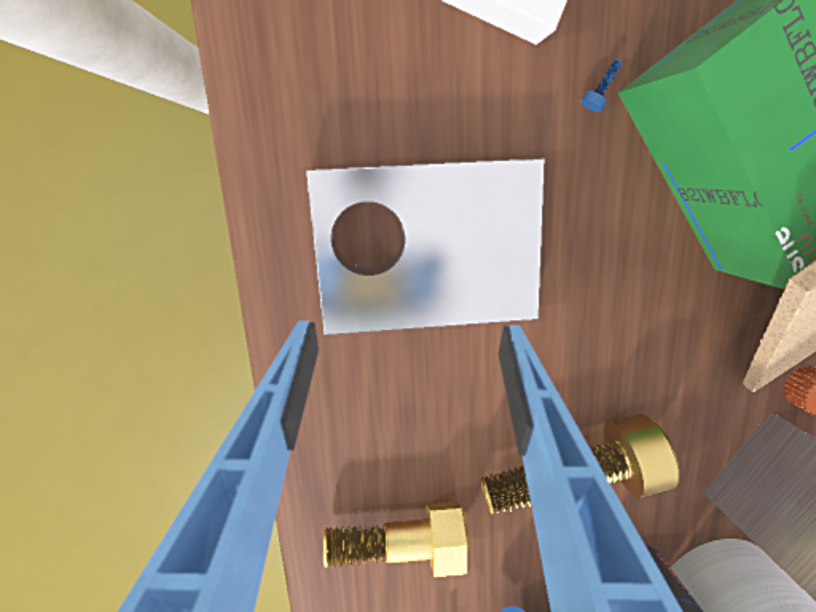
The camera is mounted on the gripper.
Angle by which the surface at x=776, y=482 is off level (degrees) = 90
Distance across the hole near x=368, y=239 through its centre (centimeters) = 3.2
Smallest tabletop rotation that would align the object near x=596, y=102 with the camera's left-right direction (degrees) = 61
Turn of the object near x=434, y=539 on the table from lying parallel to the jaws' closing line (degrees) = 2
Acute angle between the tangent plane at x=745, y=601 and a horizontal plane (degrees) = 90
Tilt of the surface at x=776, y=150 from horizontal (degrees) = 0
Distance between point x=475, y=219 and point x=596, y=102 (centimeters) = 7.1
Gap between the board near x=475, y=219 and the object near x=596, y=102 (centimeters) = 3.1
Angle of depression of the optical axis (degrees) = 73
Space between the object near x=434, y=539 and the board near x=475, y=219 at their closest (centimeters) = 10.2
